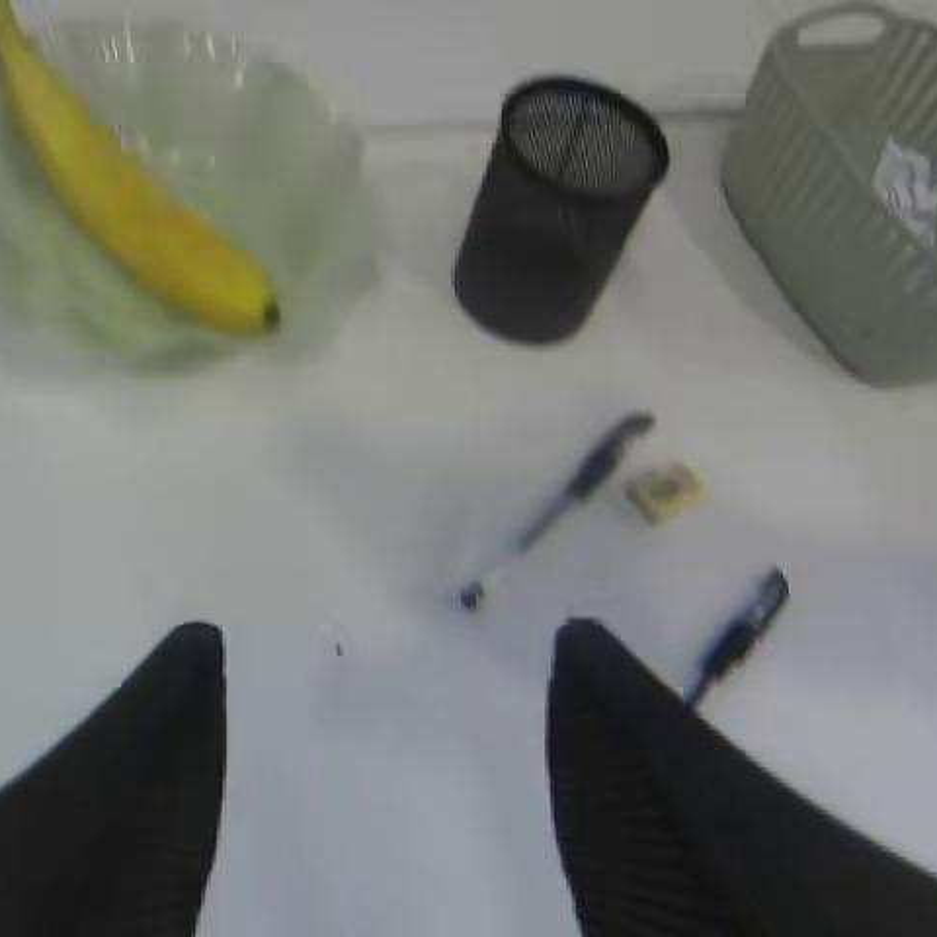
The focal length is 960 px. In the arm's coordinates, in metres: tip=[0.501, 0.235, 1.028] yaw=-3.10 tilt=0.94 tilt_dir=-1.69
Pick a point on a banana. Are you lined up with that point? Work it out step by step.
Banana: at (164, 244)
Where the gripper would land if lowered vertically: (220, 917)
Gap right in the picture ≈ -0.055 m
Gap up in the picture ≈ 0.276 m
Picture right, in the arm's axes = (cos(yaw), sin(yaw)) = (cos(-3.10), sin(-3.10)) = (-0.999, -0.042)
Picture up, in the arm's axes = (-sin(yaw), cos(yaw)) = (0.042, -0.999)
Move = gap right × picture right + gap up × picture up = -0.055 × (-0.999, -0.042) + 0.276 × (0.042, -0.999) = (0.067, -0.273) m
Goal = tip + move = (0.501, 0.235) + (0.067, -0.273) = (0.568, -0.038) m
Length of the move = √(0.067² + (-0.273)²) = 0.281 m
Lined up (within 0.02 m)? 0.281 ≥ 0.02, so no
